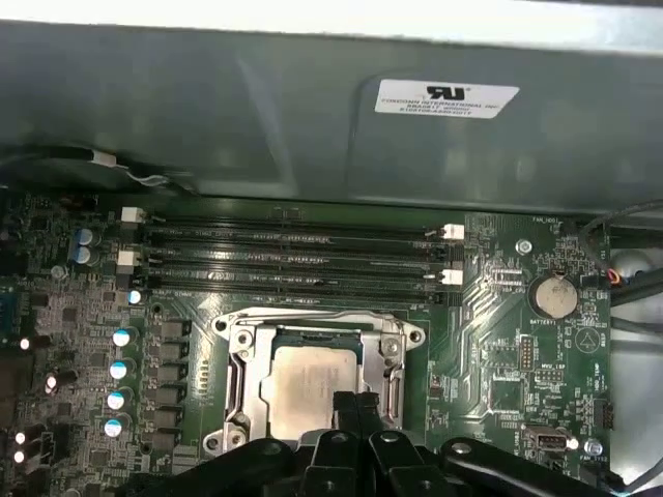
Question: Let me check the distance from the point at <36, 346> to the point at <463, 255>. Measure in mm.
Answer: 204

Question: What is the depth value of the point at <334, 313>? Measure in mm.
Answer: 196

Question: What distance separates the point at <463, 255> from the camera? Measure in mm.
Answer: 192

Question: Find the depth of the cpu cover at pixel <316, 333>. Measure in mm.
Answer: 195

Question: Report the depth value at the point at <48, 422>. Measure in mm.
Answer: 194

